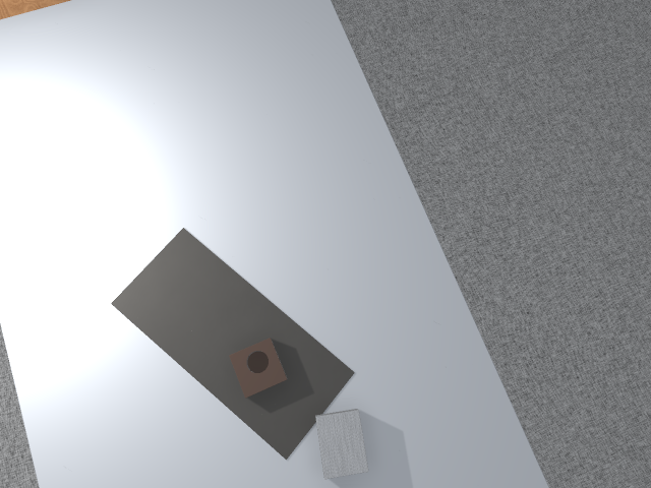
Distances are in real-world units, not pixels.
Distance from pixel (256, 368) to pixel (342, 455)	9 in
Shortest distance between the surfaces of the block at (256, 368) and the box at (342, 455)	4 in
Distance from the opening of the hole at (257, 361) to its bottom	1 in
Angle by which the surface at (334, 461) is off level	0 degrees
